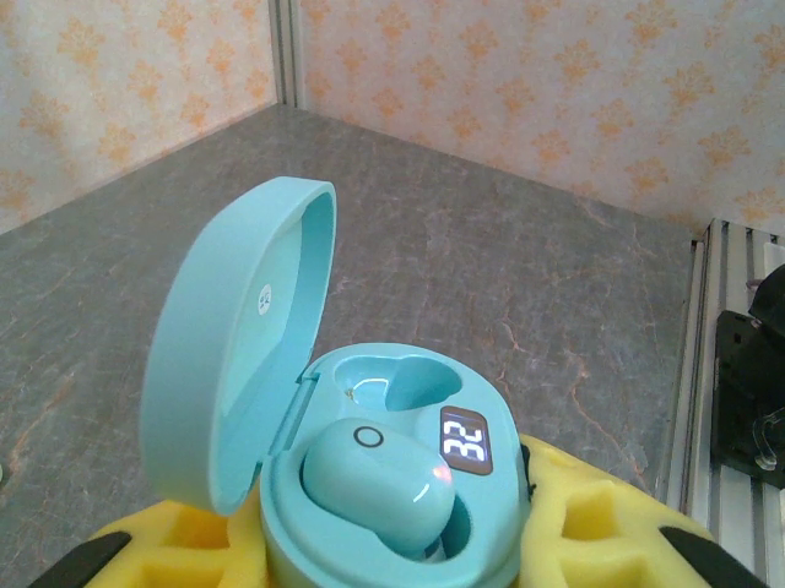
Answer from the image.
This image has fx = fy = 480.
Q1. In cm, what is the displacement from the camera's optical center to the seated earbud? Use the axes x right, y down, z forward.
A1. -0.2, 2.5, 6.8

